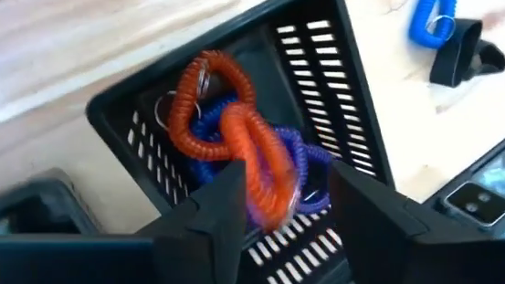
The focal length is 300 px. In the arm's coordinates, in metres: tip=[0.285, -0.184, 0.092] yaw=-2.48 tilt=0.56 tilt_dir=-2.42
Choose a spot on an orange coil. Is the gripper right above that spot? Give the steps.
Orange coil: pixel (205, 151)
Going straight down, the gripper lands at: (237, 142)
Error right in the image: about -0.011 m
Error up in the image: about -0.008 m
Image right, in the arm's axes = (cos(yaw), sin(yaw)) = (cos(-2.48), sin(-2.48)) = (-0.789, -0.614)
Image up, in the arm's axes = (-sin(yaw), cos(yaw)) = (0.614, -0.789)
Move = error right * image right + error up * image up = -0.011 * (-0.789, -0.614) + (-0.008) * (0.614, -0.789) = (0.004, 0.013) m
Goal = tip + move = (0.285, -0.184) + (0.004, 0.013) = (0.289, -0.171) m
Distance to move = sqrt(0.004^2 + 0.013^2) = 0.014 m
Lined up (within 0.02 m)? 0.014 < 0.02, so yes
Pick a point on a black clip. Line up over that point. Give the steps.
Black clip: pixel (468, 57)
Going straight down, the gripper lands at: (237, 142)
Error right in the image: about 0.218 m
Error up in the image: about 0.027 m
Image right, in the arm's axes = (cos(yaw), sin(yaw)) = (cos(-2.48), sin(-2.48)) = (-0.789, -0.614)
Image up, in the arm's axes = (-sin(yaw), cos(yaw)) = (0.614, -0.789)
Move = error right * image right + error up * image up = 0.218 * (-0.789, -0.614) + 0.027 * (0.614, -0.789) = (-0.155, -0.155) m
Goal = tip + move = (0.285, -0.184) + (-0.155, -0.155) = (0.130, -0.339) m
Distance to move = sqrt((-0.155)^2 + (-0.155)^2) = 0.219 m
Lined up before the move (within 0.02 m)? 0.219 >= 0.02, so no
